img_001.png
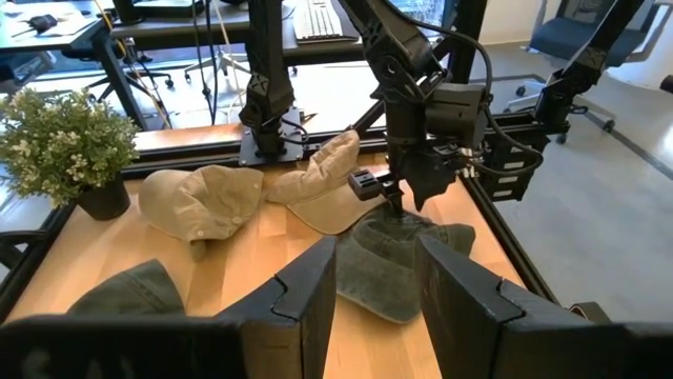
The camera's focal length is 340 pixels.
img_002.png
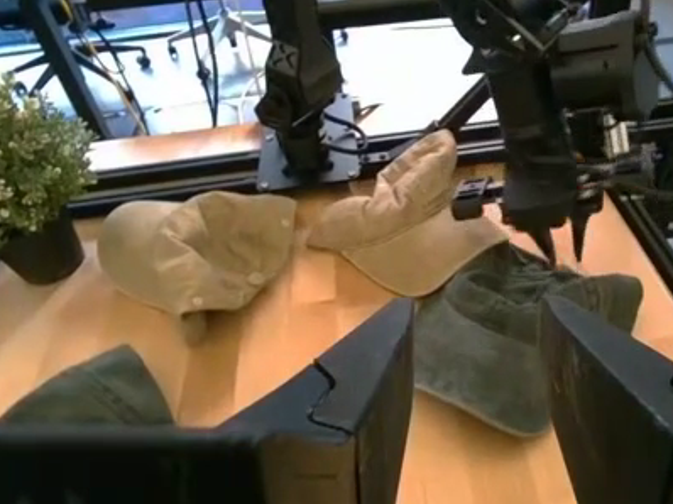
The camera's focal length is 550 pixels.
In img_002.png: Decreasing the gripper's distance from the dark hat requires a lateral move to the left.
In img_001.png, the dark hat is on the left.
